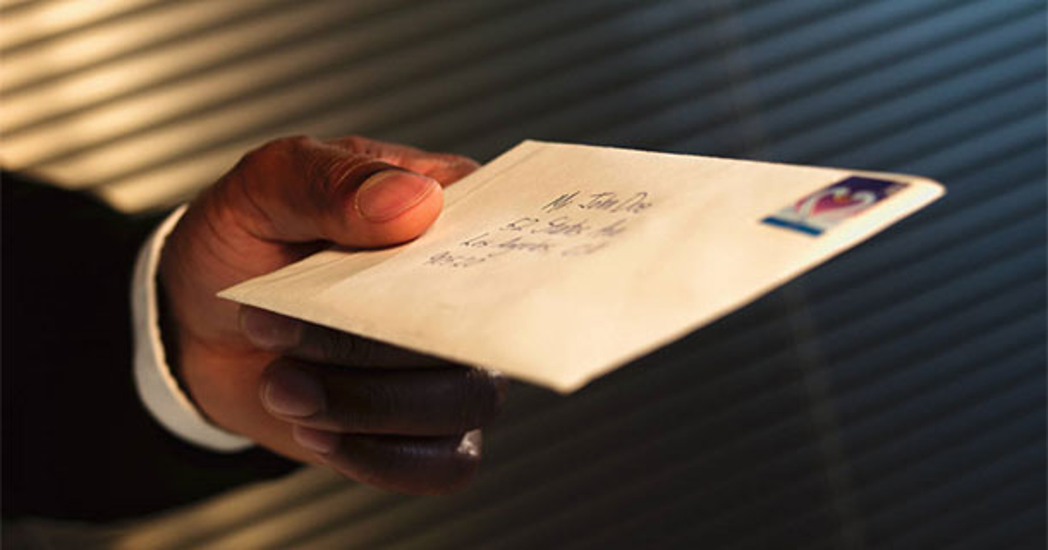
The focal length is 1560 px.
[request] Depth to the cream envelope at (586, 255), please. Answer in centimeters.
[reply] 36.4
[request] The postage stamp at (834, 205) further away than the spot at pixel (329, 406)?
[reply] No.
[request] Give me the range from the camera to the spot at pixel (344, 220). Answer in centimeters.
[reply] 44.8
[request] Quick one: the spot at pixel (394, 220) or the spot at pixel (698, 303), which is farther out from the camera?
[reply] spot at pixel (394, 220)
